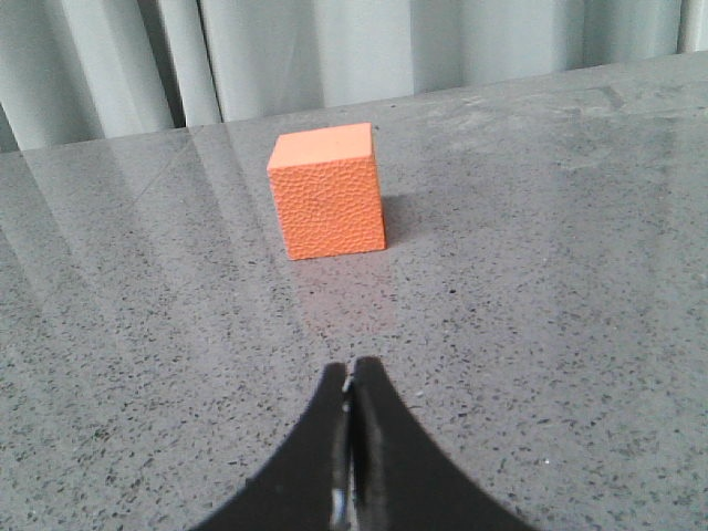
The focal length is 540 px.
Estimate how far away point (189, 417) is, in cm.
22.3
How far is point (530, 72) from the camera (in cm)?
63.3
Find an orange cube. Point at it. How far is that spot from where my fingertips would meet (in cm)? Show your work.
Where the fingertips would meet: at (364, 402), depth ~ 11.7 cm
Orange cube: at (326, 193), depth ~ 30.5 cm
Forward = object depth - fingertip depth = 30.5 - 11.7 = 18.8 cm
Right of the fingertips ~ -1.6 cm
Down from the fingertips ~ -6.5 cm
Total distance = sqrt(forward**2 + right**2 + down**2) = sqrt(18.8**2 + (-1.6)**2 + (-6.5)**2) = 20.0 cm
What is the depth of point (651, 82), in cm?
53.7
